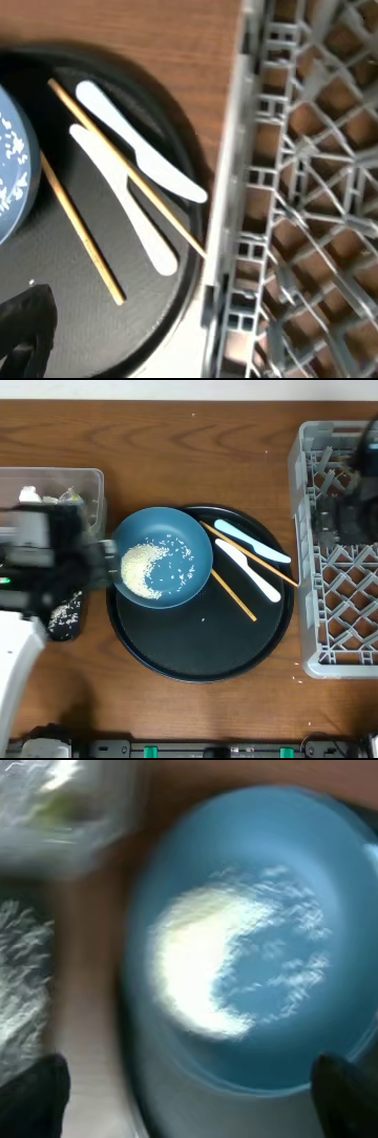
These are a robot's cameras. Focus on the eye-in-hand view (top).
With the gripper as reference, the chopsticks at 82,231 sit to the left.
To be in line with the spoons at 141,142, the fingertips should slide 0.08 m left.
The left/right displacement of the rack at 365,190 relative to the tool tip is 0.13 m right.
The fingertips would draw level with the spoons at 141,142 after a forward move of 0.24 m.
